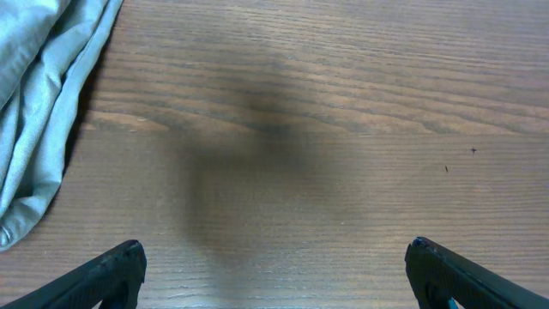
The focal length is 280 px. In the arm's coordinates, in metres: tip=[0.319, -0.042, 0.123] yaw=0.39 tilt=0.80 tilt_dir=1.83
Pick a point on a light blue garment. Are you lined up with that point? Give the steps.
Light blue garment: at (54, 30)
Going straight down, the gripper lands at: (253, 251)
Offset right in the image ≈ -0.168 m
Offset up in the image ≈ 0.167 m
Image right, in the arm's axes = (cos(yaw), sin(yaw)) = (cos(0.39), sin(0.39)) = (0.925, 0.380)
Image up, in the arm's axes = (-sin(yaw), cos(yaw)) = (-0.380, 0.925)
Move = offset right × image right + offset up × image up = -0.168 × (0.925, 0.380) + 0.167 × (-0.380, 0.925) = (-0.219, 0.091) m
Target = tip + move = (0.319, -0.042) + (-0.219, 0.091) = (0.100, 0.049) m
Length of the move = √((-0.219)² + 0.091²) = 0.237 m
Lined up (within 0.02 m)? 0.237 ≥ 0.02, so no
